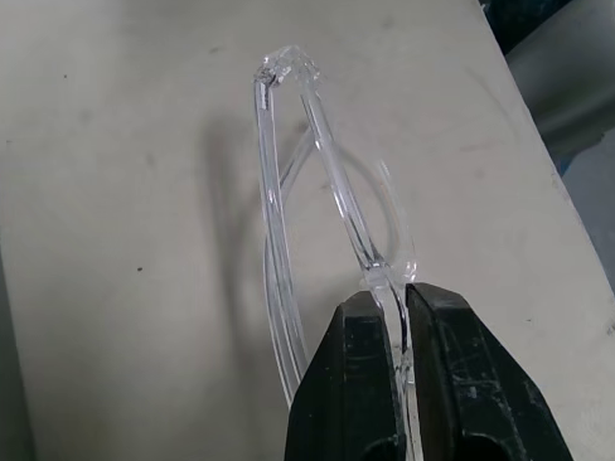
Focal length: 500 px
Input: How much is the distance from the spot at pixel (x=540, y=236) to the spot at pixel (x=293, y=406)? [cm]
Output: 8.9 centimetres.
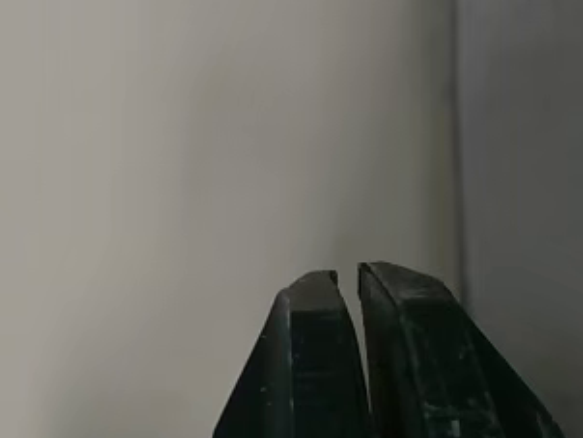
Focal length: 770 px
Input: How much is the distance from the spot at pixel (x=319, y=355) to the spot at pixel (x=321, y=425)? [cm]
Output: 0.9 centimetres.
